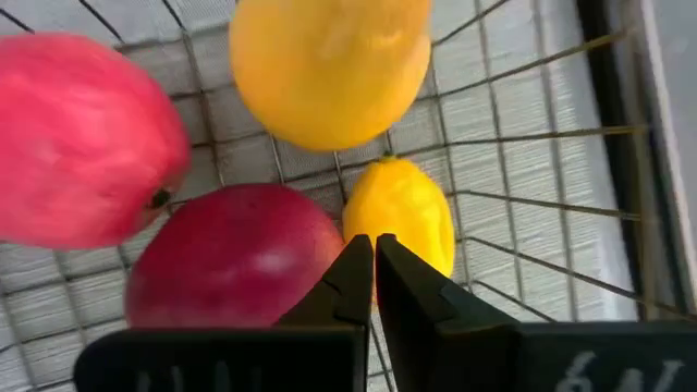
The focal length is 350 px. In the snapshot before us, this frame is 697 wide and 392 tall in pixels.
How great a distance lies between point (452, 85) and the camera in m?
0.185

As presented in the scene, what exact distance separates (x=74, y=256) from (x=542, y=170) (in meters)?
0.249

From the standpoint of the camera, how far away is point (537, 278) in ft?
0.655

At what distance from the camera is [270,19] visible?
0.110 metres

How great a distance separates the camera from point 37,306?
17.7cm

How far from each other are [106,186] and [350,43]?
0.094 m

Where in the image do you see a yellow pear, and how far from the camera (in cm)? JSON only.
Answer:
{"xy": [328, 65], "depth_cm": 10.6}

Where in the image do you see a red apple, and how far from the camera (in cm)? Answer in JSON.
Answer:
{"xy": [88, 142], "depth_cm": 11.4}

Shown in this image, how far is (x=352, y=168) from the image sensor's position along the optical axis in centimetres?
18.4

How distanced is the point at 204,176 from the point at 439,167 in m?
0.121

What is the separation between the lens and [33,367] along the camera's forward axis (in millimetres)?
179

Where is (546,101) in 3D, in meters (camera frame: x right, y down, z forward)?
(0.108, -0.050, 0.191)

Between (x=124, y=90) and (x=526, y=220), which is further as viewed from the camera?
(x=526, y=220)

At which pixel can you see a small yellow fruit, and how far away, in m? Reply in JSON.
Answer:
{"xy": [405, 209], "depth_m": 0.157}

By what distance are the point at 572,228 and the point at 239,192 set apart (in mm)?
181

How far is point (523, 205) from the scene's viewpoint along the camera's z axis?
195 mm

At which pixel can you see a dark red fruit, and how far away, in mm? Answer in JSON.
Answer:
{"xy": [235, 261], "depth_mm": 128}

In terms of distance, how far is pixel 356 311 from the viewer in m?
0.063

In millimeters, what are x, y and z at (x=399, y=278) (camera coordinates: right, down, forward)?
(12, 18, 77)

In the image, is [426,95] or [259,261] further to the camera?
[426,95]
